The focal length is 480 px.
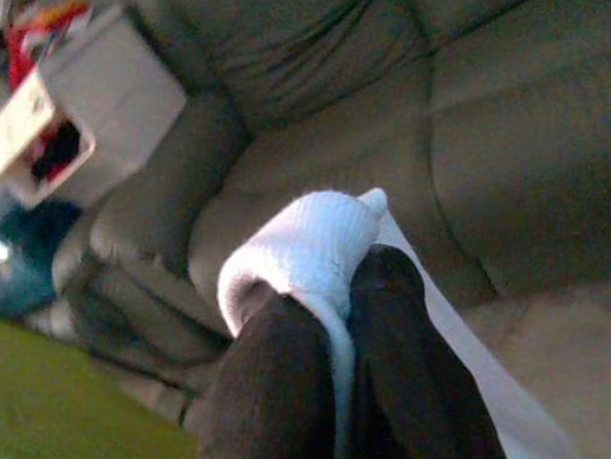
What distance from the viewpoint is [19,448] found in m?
0.527

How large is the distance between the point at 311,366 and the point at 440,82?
36.76 inches

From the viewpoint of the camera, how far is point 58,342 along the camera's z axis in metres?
0.848

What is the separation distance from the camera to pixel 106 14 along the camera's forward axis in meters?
1.138

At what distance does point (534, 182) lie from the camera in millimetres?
666

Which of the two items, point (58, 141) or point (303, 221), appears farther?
point (58, 141)

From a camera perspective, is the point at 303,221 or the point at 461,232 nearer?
the point at 303,221

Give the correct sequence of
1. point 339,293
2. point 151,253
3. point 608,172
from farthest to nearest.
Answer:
point 151,253
point 608,172
point 339,293

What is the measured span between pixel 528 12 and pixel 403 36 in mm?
254

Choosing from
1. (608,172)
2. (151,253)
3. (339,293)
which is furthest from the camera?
(151,253)

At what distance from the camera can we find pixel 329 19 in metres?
1.070

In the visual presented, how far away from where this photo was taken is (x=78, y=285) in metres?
1.079

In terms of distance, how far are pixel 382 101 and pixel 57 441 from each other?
0.811 meters

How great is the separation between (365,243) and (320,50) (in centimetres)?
108.9

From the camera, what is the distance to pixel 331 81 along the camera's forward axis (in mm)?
1107

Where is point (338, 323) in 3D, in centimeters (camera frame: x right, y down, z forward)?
(0.5, 1.3, 6.7)

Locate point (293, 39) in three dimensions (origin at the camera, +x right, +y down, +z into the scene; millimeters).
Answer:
(-27, -430, 1099)

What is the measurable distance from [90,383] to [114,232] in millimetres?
306

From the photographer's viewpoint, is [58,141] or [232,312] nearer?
[232,312]

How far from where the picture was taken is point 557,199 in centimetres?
66.8

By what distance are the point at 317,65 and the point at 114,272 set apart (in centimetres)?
65.2

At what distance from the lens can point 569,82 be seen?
0.703 metres

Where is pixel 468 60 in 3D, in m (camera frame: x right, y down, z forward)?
(0.303, -0.313, 0.905)
